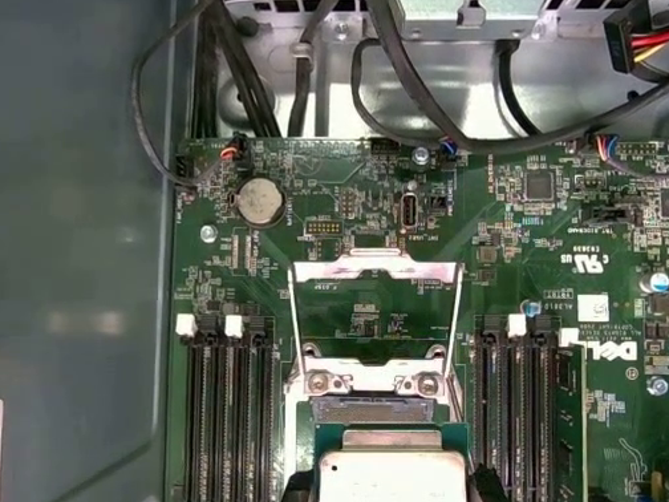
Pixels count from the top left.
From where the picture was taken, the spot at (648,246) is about 22 centimeters away.
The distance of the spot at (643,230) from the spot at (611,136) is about 5 centimeters.
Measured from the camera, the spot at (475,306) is 23 centimeters away.
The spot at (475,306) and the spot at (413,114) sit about 9 centimeters from each other.
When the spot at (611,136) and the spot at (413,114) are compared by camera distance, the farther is the spot at (413,114).
